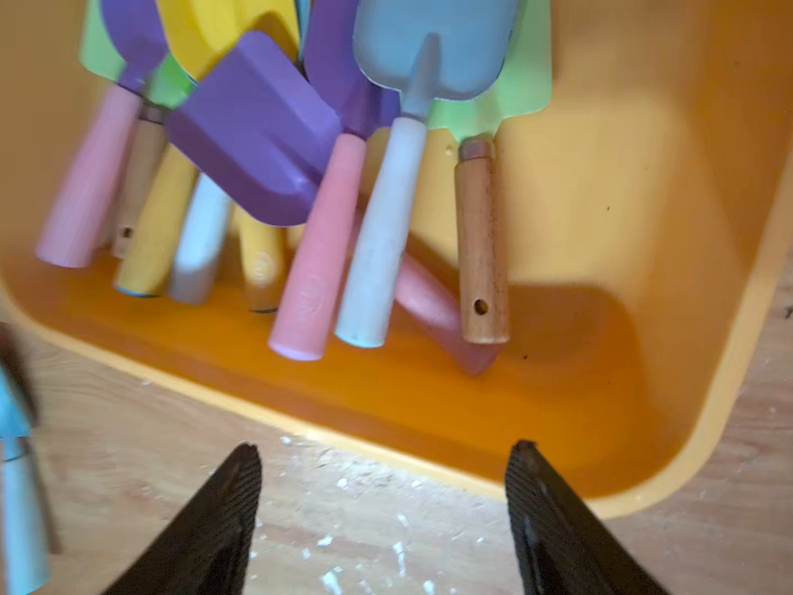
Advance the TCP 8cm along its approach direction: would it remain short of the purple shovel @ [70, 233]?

Yes

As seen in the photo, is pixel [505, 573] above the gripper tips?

No

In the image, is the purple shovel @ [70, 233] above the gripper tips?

Yes

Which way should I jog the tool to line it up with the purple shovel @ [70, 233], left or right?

Left

